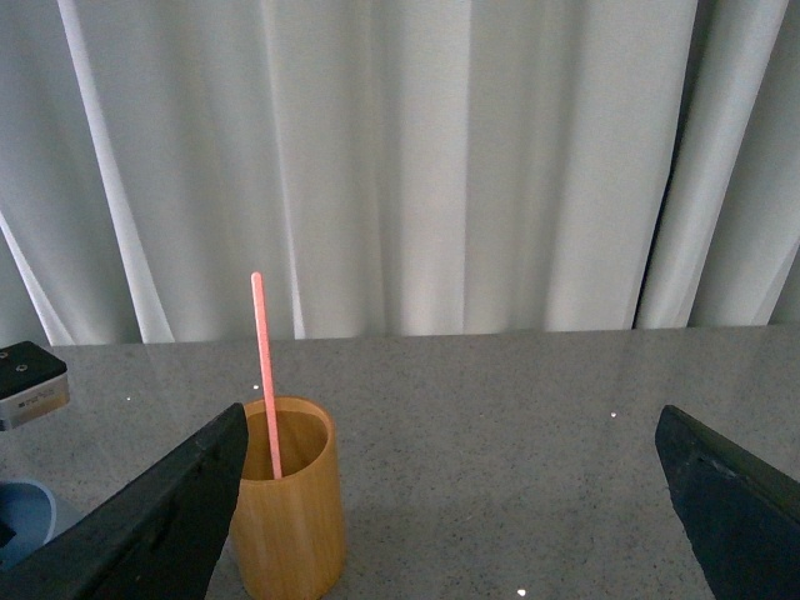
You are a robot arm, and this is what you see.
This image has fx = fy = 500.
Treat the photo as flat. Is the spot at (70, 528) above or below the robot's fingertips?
Below
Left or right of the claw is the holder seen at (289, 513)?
Left
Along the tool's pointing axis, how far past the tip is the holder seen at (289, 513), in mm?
124 mm
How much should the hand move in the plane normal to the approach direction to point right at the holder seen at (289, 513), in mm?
77 mm left / 192 mm down
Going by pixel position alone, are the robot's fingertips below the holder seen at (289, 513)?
No
